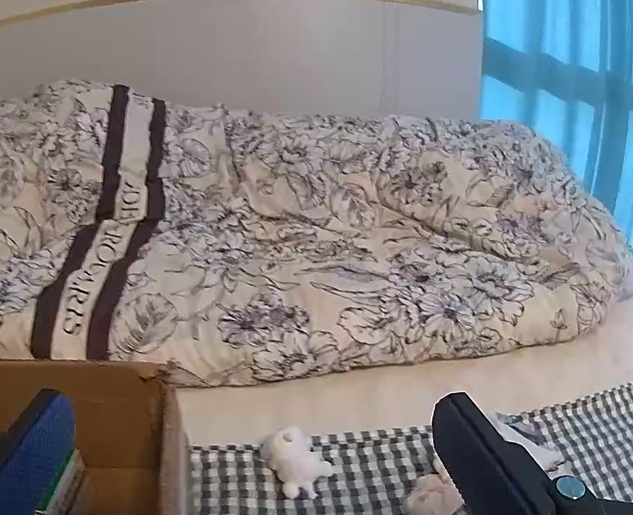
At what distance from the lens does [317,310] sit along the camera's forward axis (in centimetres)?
56.7

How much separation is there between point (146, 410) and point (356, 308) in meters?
0.305

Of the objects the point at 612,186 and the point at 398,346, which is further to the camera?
the point at 612,186

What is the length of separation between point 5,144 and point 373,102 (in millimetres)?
984

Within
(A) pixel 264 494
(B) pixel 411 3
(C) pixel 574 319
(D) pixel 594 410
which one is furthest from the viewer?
(B) pixel 411 3

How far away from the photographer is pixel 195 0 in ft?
3.375

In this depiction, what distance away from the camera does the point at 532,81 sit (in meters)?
1.336

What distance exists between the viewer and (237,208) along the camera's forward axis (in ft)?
2.621

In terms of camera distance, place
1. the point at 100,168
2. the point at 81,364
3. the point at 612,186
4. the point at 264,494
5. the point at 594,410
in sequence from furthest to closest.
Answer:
the point at 612,186 → the point at 100,168 → the point at 594,410 → the point at 264,494 → the point at 81,364

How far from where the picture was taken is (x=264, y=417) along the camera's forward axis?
492 millimetres

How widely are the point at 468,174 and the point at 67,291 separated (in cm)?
72.0

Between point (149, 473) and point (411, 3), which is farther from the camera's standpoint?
point (411, 3)

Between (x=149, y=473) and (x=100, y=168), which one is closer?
(x=149, y=473)

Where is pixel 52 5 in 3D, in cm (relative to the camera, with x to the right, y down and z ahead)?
(-73.2, -75.2, 94.3)

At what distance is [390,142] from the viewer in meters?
0.861

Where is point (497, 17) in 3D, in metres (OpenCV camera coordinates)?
(0.642, -0.802, 1.229)

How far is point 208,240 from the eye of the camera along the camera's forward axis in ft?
2.448

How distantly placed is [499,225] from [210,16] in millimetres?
919

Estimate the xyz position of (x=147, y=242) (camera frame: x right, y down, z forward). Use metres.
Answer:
(-0.280, -0.027, 0.690)

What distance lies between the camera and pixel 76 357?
499 mm

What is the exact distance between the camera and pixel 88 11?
3.204ft

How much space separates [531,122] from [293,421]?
1.403m

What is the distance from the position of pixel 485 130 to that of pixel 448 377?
0.590 meters
